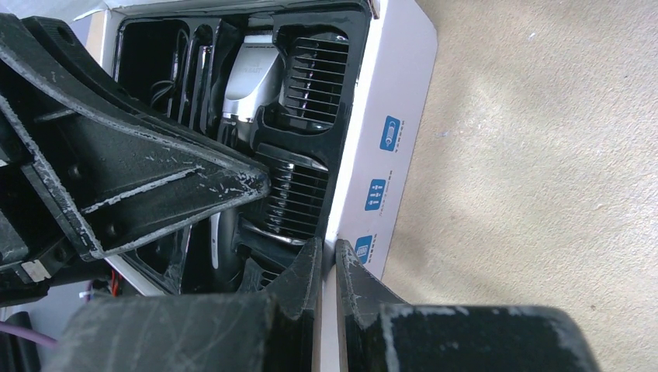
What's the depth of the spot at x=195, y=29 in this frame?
21.9 centimeters.

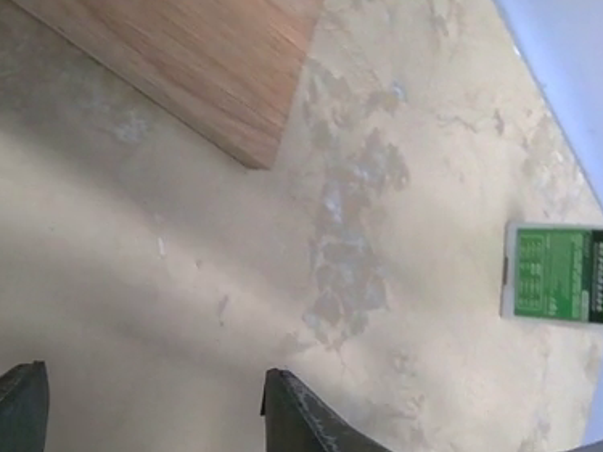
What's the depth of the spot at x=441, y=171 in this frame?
53.5 centimeters.

